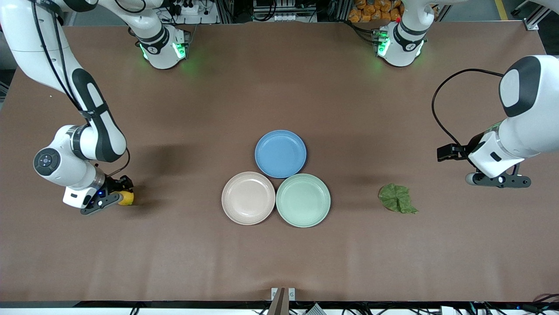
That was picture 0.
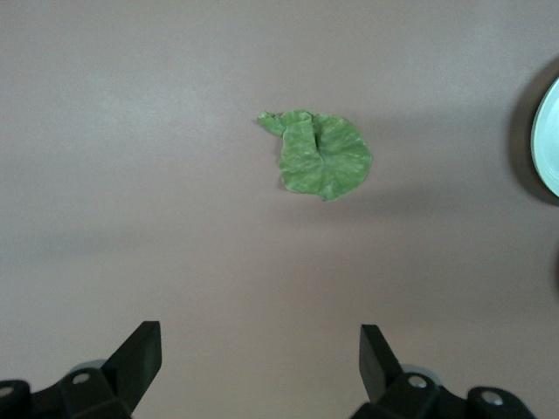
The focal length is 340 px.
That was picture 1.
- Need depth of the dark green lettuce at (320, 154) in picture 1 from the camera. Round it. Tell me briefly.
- Estimated at 42 cm.
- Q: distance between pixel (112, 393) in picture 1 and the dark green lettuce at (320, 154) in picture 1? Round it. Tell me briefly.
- Roughly 36 cm.
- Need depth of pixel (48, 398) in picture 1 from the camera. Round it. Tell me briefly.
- The depth is 10 cm.
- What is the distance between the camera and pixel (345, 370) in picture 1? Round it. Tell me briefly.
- 51 cm or so.
